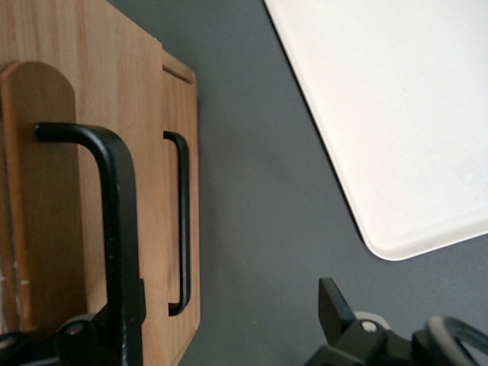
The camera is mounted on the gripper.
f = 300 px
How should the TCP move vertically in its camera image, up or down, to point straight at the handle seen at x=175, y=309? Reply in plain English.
Needs to go down.

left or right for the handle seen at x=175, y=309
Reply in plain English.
It's left for the handle seen at x=175, y=309.

